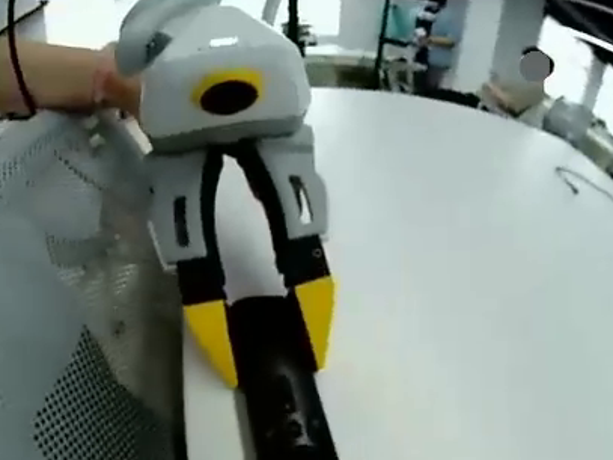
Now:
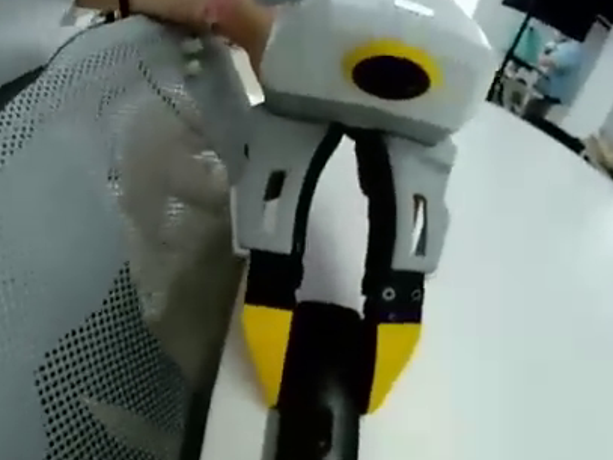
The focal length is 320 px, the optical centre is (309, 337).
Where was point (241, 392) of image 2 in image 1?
[205, 384]
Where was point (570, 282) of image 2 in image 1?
[481, 212]
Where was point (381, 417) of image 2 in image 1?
[332, 369]
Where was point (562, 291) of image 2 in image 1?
[475, 221]
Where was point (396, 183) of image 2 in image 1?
[272, 173]
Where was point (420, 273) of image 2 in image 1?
[315, 236]
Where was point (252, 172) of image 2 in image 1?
[160, 205]
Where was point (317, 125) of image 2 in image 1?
[197, 152]
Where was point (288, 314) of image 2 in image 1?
[221, 302]
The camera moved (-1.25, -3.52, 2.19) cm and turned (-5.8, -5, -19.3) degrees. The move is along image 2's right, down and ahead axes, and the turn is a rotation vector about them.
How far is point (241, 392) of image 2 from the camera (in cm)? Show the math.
Same point in image 1: (205, 384)
Lens distortion: small
Without the rotation = (205, 384) rotated by (5.8, 5, 19.3) degrees = (231, 320)
Disparity in y = 320 - 392 = -72 px
Pixels from centre = 320 - 337 = -17 px
Depth = (focal length * move down - pixels from centre * move ahead) / disparity = (320 * (-3.52) - (-17) * 2.19) / (-72) = (-1126.4 - (-37.23)) / (-72) = -1089.17 / (-72) = 15.1 cm
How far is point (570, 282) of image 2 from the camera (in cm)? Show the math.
Same point in image 1: (481, 212)
Lens distortion: too large to triangulate
Estimated depth: about 24.1 cm
